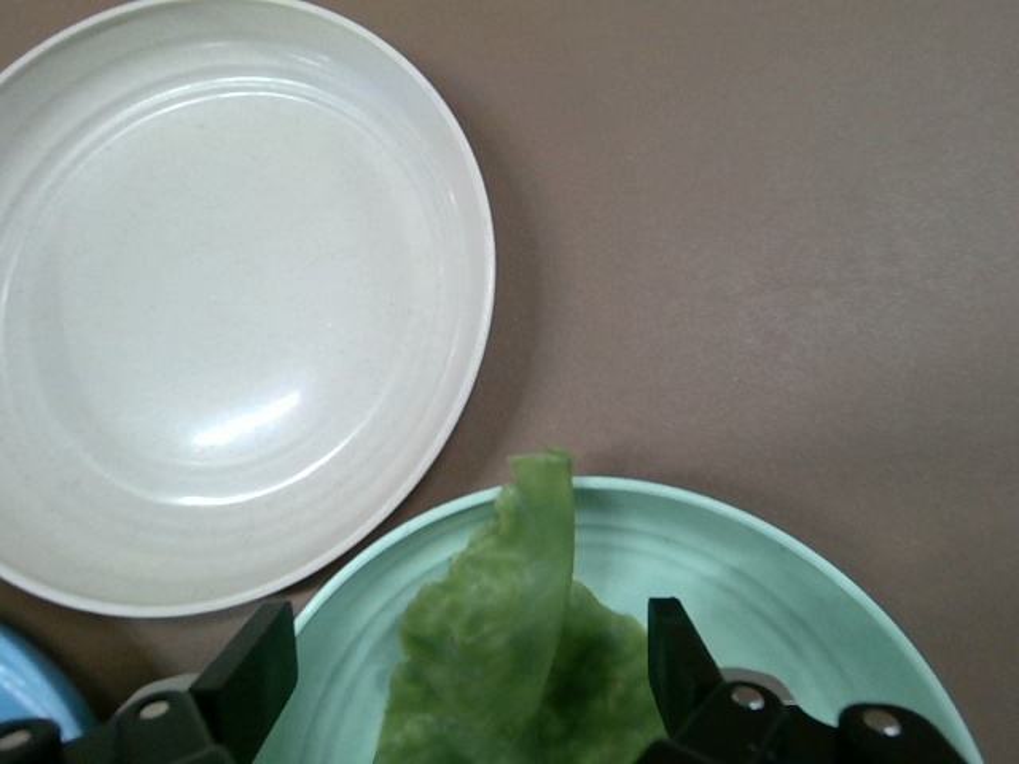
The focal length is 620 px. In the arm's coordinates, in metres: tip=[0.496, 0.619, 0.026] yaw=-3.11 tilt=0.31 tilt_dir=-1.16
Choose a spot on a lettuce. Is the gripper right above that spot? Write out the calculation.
Lettuce: pixel (510, 653)
Going straight down, the gripper lands at: (472, 608)
Gap right in the image ≈ 0.011 m
Gap up in the image ≈ -0.010 m
Image right, in the arm's axes = (cos(yaw), sin(yaw)) = (cos(-3.11), sin(-3.11)) = (-1.000, -0.032)
Image up, in the arm's axes = (-sin(yaw), cos(yaw)) = (0.032, -1.000)
Move = gap right × image right + gap up × image up = 0.011 × (-1.000, -0.032) + (-0.010) × (0.032, -1.000) = (-0.011, 0.010) m
New position = tip + move = (0.496, 0.619) + (-0.011, 0.010) = (0.485, 0.629) m
Distance to move = √((-0.011)² + 0.010²) = 0.015 m
Lined up (within 0.02 m)? 0.015 < 0.02, so yes
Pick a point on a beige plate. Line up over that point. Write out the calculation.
Beige plate: pixel (223, 303)
Going straight down, the gripper lands at: (472, 608)
Gap right in the image ≈ -0.089 m
Gap up in the image ≈ 0.095 m
Image right, in the arm's axes = (cos(yaw), sin(yaw)) = (cos(-3.11), sin(-3.11)) = (-1.000, -0.032)
Image up, in the arm's axes = (-sin(yaw), cos(yaw)) = (0.032, -1.000)
Move = gap right × image right + gap up × image up = -0.089 × (-1.000, -0.032) + 0.095 × (0.032, -1.000) = (0.092, -0.092) m
New position = tip + move = (0.496, 0.619) + (0.092, -0.092) = (0.588, 0.527) m
Distance to move = √(0.092² + (-0.092)²) = 0.130 m
Lined up before moving (within 0.02 m)? 0.130 ≥ 0.02, so no
